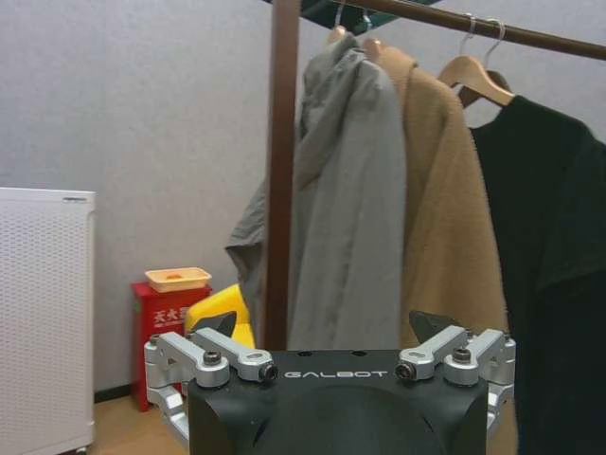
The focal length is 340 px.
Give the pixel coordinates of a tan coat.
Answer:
(445, 209)

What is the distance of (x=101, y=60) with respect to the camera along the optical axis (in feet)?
5.19

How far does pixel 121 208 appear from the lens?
171.2 cm

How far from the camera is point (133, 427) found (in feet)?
5.06

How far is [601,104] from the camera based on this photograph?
1283mm

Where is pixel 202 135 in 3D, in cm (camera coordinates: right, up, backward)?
(-53.4, 50.9, -194.8)

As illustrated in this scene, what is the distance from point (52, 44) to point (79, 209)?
0.79 m

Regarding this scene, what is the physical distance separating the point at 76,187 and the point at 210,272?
0.84 metres

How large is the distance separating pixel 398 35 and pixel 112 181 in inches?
63.98

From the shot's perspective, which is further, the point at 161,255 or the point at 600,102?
the point at 161,255

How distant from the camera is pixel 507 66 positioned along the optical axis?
1.47 metres

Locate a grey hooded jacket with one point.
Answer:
(346, 199)

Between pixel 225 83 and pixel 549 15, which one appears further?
pixel 225 83

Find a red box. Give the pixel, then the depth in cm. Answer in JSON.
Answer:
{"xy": [161, 305], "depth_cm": 166.2}

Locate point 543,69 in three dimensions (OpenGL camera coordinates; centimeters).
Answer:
(101.6, 63.5, -139.1)

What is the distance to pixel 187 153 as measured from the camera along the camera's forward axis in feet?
6.24

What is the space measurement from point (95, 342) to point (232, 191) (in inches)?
42.60

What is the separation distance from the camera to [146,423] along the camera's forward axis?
1.58 m

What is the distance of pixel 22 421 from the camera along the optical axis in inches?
47.64
